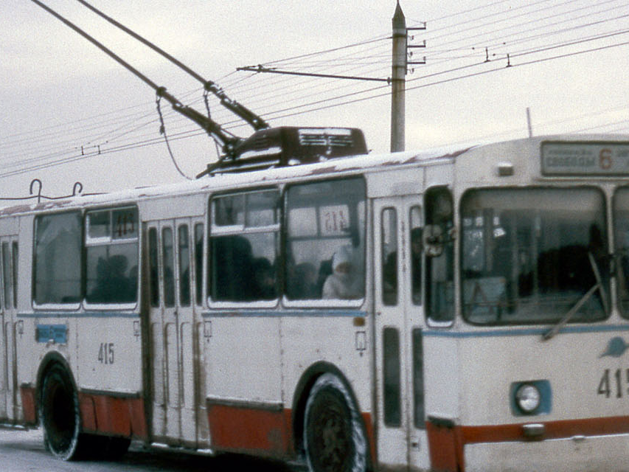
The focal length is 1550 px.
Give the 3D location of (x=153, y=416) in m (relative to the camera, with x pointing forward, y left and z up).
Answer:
(14.47, 1.50, -1.68)

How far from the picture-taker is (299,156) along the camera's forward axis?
14237 mm

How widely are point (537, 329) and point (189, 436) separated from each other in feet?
14.6

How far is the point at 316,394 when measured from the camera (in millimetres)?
12050

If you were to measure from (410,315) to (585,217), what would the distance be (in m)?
1.40

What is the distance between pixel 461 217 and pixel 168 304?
14.7 ft

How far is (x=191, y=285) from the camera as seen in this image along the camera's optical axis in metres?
13.8

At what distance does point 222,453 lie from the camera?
44.9ft

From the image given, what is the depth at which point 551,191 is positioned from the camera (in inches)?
419

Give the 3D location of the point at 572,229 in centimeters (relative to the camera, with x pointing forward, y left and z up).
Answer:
(1065, -178, 4)

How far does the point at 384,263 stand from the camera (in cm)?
1124

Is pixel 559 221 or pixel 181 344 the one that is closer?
pixel 559 221

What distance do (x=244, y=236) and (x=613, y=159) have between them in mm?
3496

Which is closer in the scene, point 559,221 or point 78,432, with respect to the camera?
point 559,221

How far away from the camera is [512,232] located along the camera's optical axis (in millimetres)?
10488

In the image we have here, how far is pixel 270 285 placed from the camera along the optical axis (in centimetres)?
1265

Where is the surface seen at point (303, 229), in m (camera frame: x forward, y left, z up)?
(12.24, 0.09, 0.05)

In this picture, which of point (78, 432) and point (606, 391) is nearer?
point (606, 391)

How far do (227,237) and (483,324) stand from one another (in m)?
3.56

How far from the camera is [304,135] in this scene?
14360 mm

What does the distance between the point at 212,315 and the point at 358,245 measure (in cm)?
239
